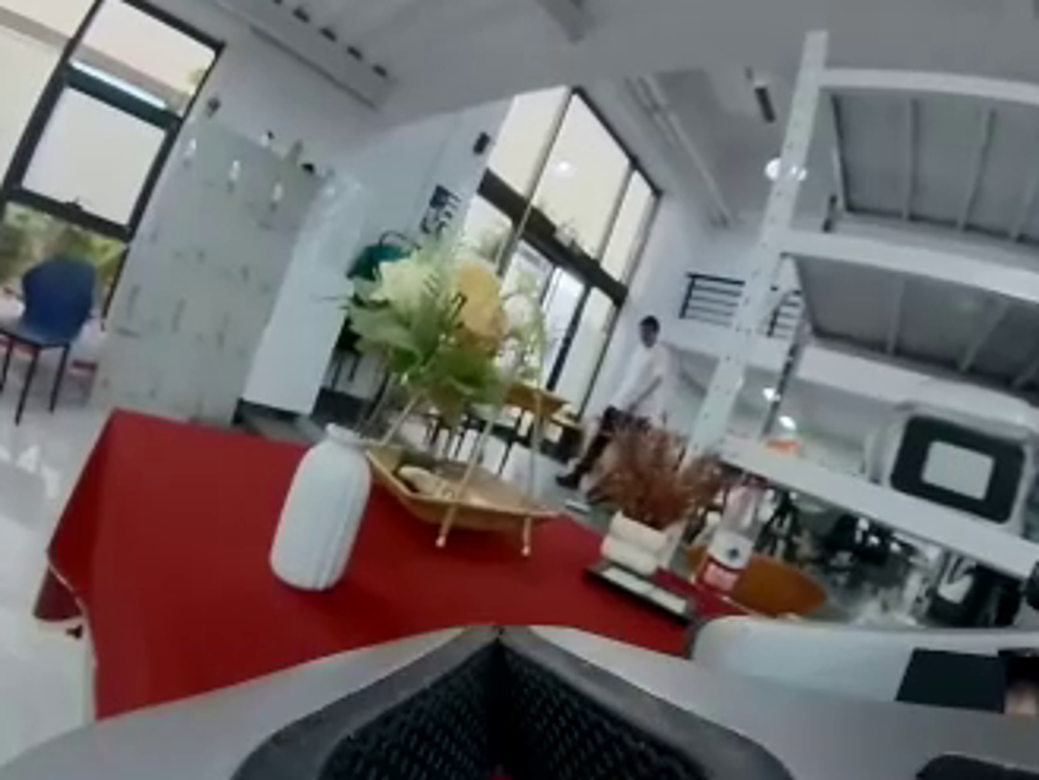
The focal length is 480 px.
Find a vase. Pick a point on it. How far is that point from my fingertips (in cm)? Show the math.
Where the fingertips would meet: pixel (516, 614), depth: about 11.0 cm
Vase: pixel (323, 506), depth: about 33.7 cm
Ahead = object depth - fingertip depth = 33.7 - 11.0 = 22.7 cm
Right of the fingertips: about -12.6 cm
Down from the fingertips: about 2.9 cm
Straight-line distance = sqrt(ahead^2 + right^2 + down^2) = sqrt(22.7^2 + (-12.6)^2 + 2.9^2) = 26.1 cm
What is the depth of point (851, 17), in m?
1.29
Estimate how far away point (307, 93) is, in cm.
305.4
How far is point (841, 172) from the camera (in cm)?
107.1
